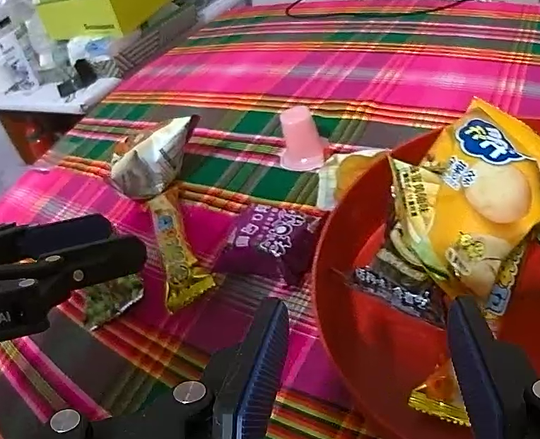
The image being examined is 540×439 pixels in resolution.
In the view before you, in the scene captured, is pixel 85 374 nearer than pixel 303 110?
Yes

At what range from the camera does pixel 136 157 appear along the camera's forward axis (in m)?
0.35

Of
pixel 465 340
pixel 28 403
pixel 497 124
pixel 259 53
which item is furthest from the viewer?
pixel 259 53

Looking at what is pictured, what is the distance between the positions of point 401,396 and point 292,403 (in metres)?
0.06

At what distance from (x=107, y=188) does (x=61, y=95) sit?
419mm

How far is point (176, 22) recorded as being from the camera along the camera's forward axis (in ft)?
2.51

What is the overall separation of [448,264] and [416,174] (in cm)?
6.1

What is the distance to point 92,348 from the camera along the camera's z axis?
0.28 m

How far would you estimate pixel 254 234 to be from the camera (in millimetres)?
266

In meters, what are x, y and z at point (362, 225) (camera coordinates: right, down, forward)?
(0.054, 0.004, 0.252)

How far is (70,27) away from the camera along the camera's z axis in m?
0.73

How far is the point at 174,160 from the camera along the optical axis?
14.45 inches

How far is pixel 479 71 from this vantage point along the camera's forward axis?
38.7cm

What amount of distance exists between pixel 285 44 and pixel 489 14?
0.942 feet

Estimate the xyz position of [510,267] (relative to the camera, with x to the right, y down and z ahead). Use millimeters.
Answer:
(118, 26, 192)

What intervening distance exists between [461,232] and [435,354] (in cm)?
7.4

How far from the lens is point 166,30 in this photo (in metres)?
0.75

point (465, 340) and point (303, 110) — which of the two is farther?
point (303, 110)

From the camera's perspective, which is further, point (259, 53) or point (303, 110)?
point (259, 53)

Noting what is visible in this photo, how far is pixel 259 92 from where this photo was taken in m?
0.47

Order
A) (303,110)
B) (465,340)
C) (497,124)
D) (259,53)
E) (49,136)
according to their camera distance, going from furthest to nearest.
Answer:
(49,136)
(259,53)
(303,110)
(497,124)
(465,340)

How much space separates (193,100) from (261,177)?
203 millimetres

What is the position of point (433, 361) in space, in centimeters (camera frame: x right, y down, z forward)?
(7.9, 7.3, 19.9)
